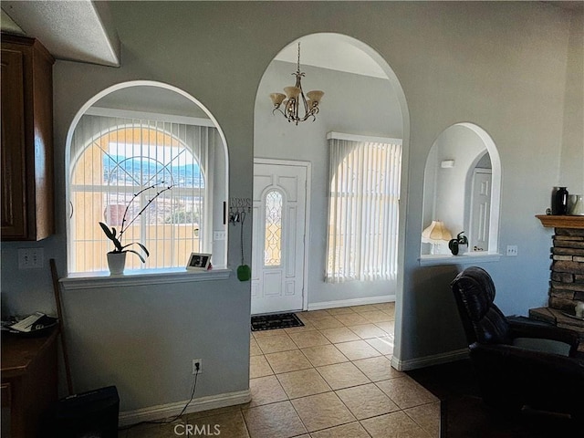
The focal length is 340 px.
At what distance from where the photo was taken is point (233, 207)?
7.99 ft

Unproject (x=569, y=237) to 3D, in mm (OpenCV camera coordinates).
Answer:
(2905, 196, 3504)

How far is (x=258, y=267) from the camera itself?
14.4ft

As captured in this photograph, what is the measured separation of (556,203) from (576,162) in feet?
1.61

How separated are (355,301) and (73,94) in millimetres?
4148

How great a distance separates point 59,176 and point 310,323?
3125 millimetres

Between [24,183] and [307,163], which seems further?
[307,163]

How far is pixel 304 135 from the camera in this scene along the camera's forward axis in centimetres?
442

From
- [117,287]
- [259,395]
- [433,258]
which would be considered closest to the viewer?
[117,287]

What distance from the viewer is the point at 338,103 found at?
4543mm

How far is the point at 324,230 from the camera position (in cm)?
464

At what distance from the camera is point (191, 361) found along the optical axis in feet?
7.82

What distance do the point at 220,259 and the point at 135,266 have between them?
100 centimetres

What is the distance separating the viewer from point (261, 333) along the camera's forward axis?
12.7 feet

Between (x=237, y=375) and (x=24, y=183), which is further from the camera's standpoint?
(x=237, y=375)

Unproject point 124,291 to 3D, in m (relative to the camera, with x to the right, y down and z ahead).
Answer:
(-1.11, 0.48, 2.21)

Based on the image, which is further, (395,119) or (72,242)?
(395,119)

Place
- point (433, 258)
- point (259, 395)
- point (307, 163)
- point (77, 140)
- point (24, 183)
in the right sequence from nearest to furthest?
point (24, 183) → point (259, 395) → point (433, 258) → point (77, 140) → point (307, 163)

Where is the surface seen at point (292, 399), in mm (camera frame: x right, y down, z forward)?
(4, 1388, 2582)

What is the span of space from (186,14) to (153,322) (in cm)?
209

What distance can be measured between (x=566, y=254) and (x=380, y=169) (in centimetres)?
234

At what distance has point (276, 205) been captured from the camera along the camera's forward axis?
444 centimetres

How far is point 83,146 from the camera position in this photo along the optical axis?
3.70 metres
